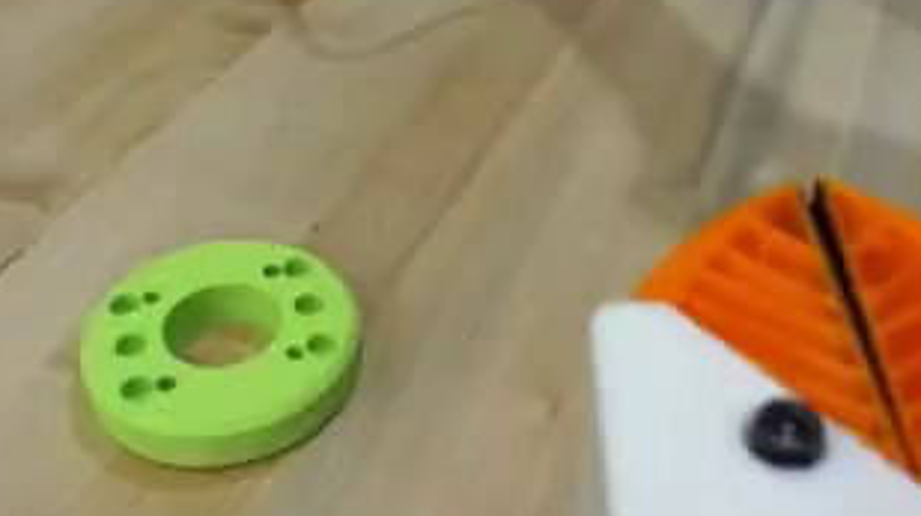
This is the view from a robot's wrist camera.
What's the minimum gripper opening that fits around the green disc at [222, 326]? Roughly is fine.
Approx. 3 in

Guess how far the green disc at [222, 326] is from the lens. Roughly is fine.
Approx. 15 in

